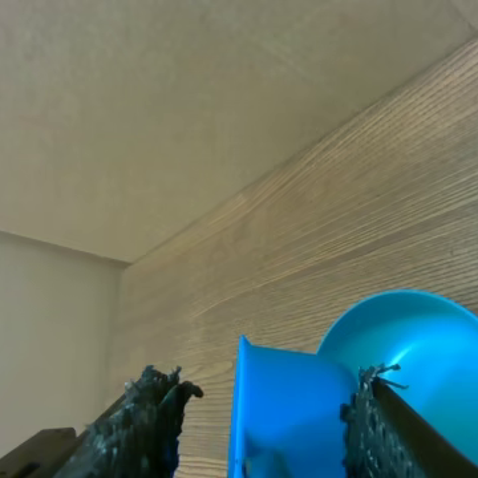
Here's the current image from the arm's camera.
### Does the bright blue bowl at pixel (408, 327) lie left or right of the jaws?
right

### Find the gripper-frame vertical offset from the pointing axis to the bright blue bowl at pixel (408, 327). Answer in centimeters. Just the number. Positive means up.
-12.0

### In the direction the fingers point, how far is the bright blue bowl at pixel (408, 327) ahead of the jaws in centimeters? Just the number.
18.7

